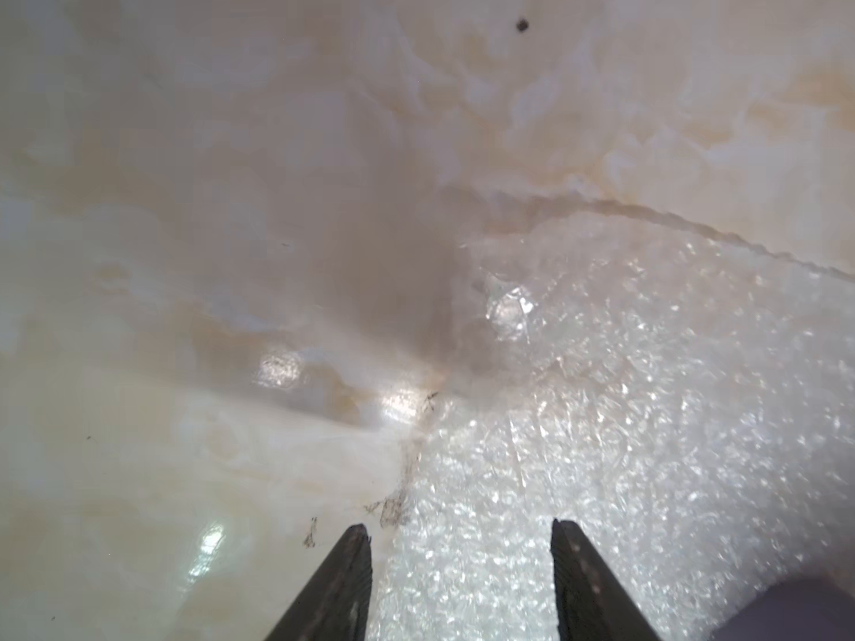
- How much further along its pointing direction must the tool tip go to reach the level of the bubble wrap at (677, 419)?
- about 4.5 centimeters
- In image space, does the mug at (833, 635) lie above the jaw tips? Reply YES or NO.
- NO
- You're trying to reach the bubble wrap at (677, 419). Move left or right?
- right
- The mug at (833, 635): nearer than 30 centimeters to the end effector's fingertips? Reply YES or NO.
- YES
